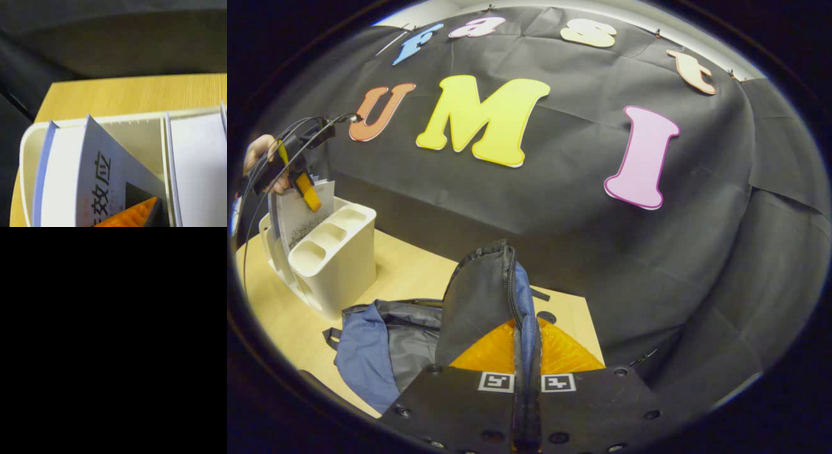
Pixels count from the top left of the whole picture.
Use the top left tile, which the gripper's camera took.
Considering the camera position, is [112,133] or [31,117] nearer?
[112,133]

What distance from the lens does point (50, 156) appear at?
138 mm

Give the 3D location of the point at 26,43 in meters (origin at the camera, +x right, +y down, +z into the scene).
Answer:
(-0.221, -0.173, 0.470)

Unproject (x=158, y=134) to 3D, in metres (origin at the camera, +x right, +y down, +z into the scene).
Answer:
(0.042, 0.022, 0.201)

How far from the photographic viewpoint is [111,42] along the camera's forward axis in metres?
0.40

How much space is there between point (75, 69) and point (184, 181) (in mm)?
456

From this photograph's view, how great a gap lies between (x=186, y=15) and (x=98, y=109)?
266 mm

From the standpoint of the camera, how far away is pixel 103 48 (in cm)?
41.9

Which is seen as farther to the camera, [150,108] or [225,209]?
[150,108]

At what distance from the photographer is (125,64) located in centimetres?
44.6

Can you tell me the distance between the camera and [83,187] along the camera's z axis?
11.6 centimetres

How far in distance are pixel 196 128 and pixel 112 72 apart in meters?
0.39

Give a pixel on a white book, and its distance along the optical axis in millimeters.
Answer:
(215, 215), 85 millimeters

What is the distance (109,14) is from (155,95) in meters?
0.20

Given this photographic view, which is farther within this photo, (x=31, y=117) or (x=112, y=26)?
(x=31, y=117)

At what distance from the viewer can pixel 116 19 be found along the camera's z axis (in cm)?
34.8

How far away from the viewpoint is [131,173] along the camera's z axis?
17.7 cm

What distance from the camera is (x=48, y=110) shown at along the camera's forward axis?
52.5cm
